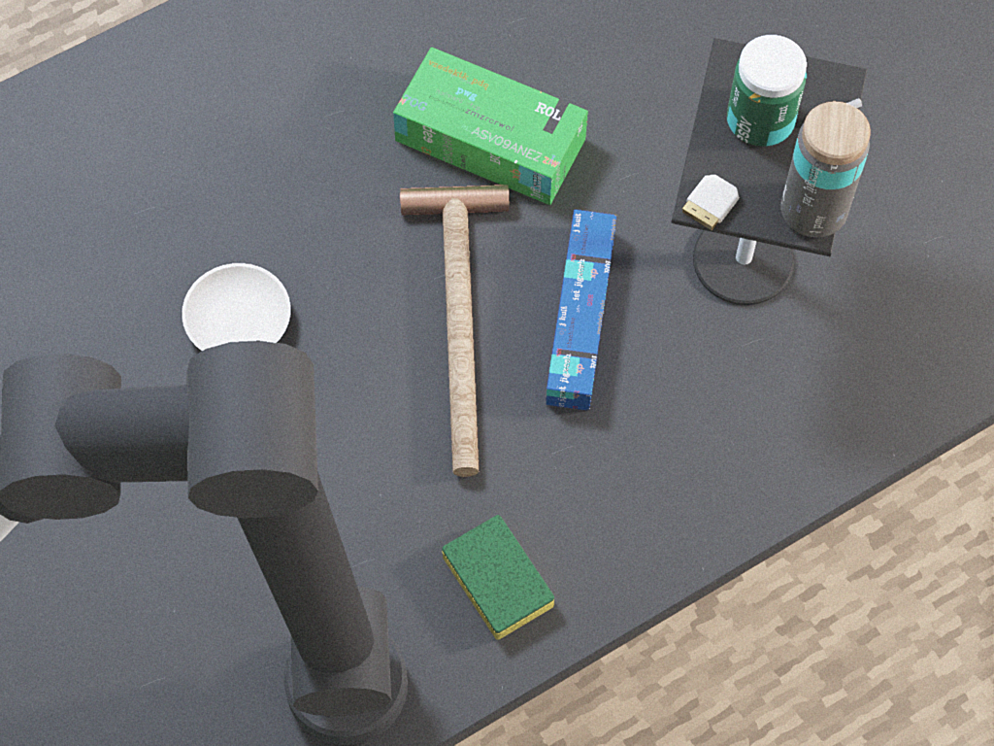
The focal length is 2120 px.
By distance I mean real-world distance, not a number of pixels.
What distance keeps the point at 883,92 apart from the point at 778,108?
40.0cm

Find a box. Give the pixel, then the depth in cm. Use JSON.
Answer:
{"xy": [490, 125], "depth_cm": 215.9}

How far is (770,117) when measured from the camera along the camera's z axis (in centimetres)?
189.6

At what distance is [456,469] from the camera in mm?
2039

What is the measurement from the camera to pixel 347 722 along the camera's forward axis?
1918 mm

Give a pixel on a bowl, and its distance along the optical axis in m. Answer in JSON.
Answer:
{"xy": [236, 306], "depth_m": 2.129}

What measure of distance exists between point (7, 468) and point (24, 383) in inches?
2.46

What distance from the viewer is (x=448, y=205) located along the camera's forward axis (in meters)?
2.16

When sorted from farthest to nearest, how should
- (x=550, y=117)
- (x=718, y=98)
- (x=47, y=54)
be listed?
(x=47, y=54)
(x=550, y=117)
(x=718, y=98)

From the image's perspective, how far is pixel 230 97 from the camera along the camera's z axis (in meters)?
2.24

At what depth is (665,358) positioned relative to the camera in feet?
6.93

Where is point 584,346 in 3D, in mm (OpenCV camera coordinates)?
(86, -26, 2074)

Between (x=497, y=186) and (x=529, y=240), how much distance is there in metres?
0.06

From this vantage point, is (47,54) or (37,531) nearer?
(37,531)

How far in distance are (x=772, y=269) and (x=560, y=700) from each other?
0.81 meters

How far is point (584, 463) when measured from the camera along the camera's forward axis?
2.06 metres

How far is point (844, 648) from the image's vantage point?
2.76 meters

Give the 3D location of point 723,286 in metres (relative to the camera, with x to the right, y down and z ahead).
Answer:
(0.228, -0.087, 2.138)

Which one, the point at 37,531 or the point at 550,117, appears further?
the point at 550,117
